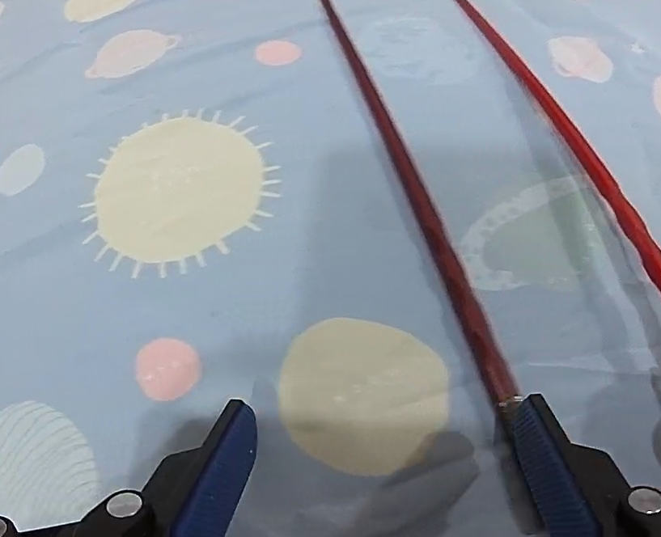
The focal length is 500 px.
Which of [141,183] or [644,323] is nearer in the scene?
[644,323]

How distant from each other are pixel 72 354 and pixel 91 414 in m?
0.020

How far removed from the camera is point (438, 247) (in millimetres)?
155

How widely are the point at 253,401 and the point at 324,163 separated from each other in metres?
0.084

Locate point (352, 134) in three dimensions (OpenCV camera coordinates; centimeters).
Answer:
(0.7, -4.9, 17.7)

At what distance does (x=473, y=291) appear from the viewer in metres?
0.150

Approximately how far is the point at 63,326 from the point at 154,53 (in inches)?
4.97

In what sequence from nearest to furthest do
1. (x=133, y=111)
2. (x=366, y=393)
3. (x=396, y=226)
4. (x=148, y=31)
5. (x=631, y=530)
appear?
1. (x=631, y=530)
2. (x=366, y=393)
3. (x=396, y=226)
4. (x=133, y=111)
5. (x=148, y=31)

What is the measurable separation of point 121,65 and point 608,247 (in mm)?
213

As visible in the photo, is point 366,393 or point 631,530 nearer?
point 631,530

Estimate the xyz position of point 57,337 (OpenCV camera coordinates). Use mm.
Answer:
(-87, 21, 140)

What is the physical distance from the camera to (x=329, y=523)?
119 mm

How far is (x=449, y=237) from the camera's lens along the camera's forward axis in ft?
0.520

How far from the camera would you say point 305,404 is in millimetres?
134

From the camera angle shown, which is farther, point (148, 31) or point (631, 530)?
point (148, 31)

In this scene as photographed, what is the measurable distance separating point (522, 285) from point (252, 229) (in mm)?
88

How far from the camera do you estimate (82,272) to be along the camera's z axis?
150 mm

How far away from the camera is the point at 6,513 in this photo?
0.372ft

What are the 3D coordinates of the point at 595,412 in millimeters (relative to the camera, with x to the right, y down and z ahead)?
(80, 44, 132)

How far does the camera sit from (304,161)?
171mm

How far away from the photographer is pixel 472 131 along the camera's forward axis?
0.180 meters

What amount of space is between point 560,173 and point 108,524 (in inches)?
7.10

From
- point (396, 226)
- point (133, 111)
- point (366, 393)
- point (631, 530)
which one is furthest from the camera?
point (133, 111)
